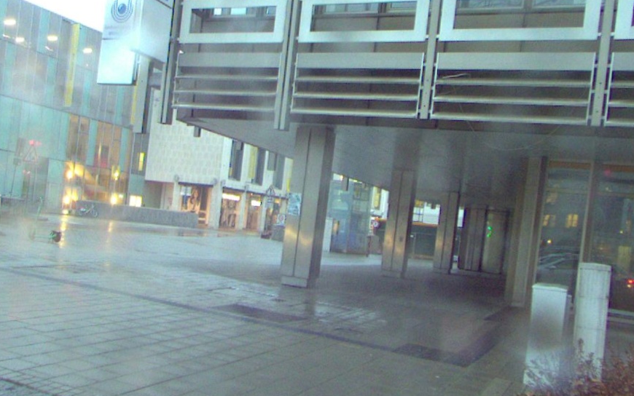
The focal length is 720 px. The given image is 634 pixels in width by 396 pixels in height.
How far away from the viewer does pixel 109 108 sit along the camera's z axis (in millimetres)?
72252

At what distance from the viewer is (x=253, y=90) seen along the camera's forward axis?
14.4 m

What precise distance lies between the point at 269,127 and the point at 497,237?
2265cm

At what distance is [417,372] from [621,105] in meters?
5.69

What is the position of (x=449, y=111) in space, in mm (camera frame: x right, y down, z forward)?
(2242, -1445, 13074)

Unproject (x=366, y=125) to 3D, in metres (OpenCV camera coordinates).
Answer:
(0.88, -1.28, 13.62)

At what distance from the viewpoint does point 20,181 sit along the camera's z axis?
23954 mm

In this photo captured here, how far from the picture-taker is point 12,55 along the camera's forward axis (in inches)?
2370

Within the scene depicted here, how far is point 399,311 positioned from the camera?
41.5 feet

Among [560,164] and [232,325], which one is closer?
[232,325]

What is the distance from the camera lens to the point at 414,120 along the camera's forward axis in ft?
43.3

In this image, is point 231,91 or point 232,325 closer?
point 232,325

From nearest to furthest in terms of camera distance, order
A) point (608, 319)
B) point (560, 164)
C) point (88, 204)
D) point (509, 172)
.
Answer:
1. point (608, 319)
2. point (560, 164)
3. point (509, 172)
4. point (88, 204)

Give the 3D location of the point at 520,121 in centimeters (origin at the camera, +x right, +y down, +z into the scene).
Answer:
(304, -110, 1155)

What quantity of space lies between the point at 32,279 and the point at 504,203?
2290 cm

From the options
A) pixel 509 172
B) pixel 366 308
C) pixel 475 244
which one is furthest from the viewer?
pixel 475 244

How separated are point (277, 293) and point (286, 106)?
130 inches

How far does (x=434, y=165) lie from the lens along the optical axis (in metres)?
19.3

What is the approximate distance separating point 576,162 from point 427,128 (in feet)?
13.0

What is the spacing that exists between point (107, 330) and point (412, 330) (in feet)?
15.9

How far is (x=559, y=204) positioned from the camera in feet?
70.2

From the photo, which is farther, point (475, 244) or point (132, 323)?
point (475, 244)

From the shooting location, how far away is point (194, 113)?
48.6ft
